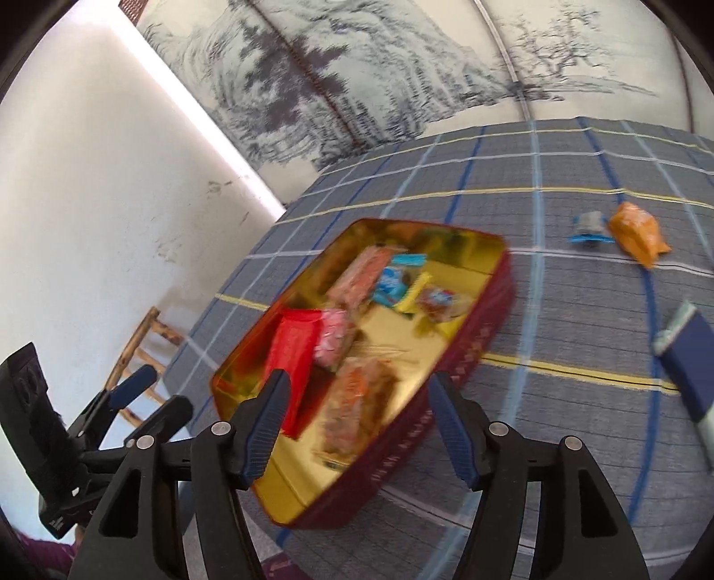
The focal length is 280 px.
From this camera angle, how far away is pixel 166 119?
0.71 m

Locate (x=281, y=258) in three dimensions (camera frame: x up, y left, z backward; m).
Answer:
(0.077, 0.132, -0.461)

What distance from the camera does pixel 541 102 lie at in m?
0.40

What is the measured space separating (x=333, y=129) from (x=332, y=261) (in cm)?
65.7

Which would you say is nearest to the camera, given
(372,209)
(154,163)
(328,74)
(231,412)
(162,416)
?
(162,416)

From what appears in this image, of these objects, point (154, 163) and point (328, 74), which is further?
point (154, 163)

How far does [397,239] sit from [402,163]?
0.30 m

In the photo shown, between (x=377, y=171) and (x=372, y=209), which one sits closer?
(x=372, y=209)

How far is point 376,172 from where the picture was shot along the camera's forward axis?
1.686 feet

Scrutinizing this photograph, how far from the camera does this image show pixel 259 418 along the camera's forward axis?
8.1 centimetres

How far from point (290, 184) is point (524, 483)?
1.11m

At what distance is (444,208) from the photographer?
314 millimetres

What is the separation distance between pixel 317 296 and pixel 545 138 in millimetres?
435

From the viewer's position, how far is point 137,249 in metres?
0.76

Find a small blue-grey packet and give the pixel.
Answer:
[589, 227]

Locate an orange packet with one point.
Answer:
(638, 234)

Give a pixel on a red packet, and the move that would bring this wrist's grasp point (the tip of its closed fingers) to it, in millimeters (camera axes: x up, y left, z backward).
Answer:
[292,353], offset (-7, 56, -99)

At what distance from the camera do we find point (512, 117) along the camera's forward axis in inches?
18.87

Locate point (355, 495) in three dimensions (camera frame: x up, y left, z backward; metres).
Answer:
(-0.113, 0.001, -0.133)

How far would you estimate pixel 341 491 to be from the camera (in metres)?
0.12
